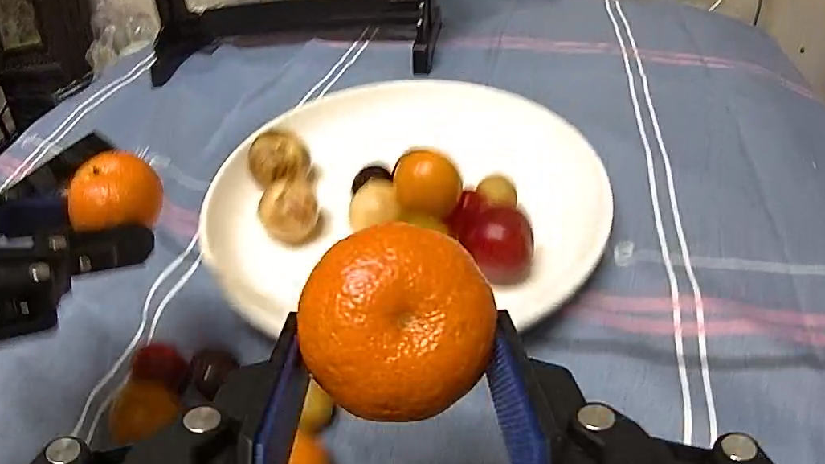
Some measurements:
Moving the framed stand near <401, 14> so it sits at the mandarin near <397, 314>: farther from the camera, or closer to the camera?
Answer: closer
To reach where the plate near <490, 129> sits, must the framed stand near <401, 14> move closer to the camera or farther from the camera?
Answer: closer
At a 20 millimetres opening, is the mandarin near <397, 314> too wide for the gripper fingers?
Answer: Yep
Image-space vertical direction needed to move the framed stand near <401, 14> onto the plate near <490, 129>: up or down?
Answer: down
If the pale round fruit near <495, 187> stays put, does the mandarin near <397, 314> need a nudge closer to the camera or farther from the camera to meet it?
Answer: farther
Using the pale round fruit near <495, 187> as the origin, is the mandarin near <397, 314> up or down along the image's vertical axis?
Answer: down
